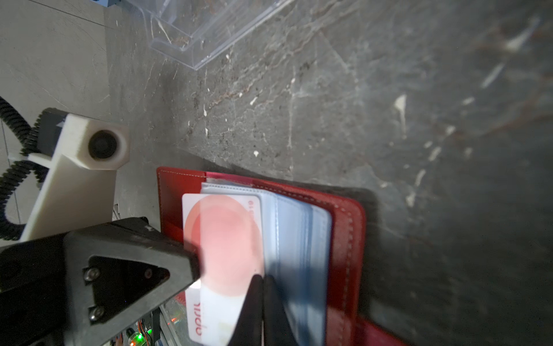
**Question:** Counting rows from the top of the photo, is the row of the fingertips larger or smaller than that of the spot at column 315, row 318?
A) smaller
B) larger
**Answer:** A

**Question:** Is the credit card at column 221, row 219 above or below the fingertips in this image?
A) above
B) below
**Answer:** A

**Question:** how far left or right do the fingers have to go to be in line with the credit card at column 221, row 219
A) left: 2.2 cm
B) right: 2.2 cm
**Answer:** A

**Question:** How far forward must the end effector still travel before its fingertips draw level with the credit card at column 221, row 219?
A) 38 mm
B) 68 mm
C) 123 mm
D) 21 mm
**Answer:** D

